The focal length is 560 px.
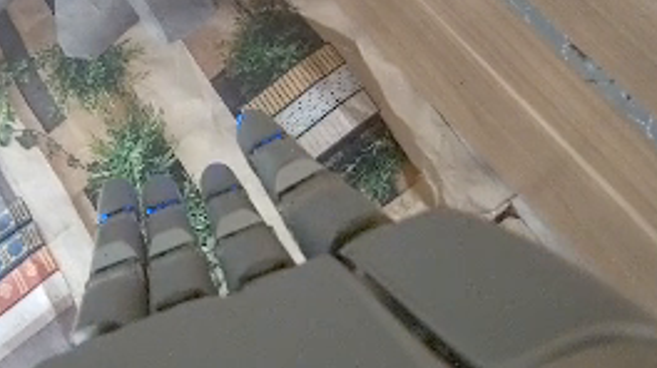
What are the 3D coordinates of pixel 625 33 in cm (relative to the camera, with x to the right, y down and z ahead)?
(13.1, -6.6, 31.1)

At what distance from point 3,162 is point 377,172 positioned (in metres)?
0.423

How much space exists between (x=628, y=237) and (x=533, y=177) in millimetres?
85

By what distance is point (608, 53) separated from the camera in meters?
0.335

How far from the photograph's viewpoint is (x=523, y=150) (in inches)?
20.37

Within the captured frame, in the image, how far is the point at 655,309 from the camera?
553 millimetres

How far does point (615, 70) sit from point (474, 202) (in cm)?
29.1

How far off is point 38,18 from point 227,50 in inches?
9.96

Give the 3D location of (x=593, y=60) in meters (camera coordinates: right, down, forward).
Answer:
(0.131, -0.061, 0.348)

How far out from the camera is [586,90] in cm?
37.6

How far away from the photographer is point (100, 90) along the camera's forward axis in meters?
0.589

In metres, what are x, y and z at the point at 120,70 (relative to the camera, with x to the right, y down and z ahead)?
(-0.235, -0.119, 0.592)

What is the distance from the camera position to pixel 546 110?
0.436 m

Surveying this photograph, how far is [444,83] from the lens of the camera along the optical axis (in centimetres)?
54.9

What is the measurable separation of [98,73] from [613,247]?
1.647 feet

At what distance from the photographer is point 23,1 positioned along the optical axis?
638 millimetres

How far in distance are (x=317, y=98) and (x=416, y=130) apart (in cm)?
10.5

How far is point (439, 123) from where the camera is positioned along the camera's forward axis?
0.633 meters
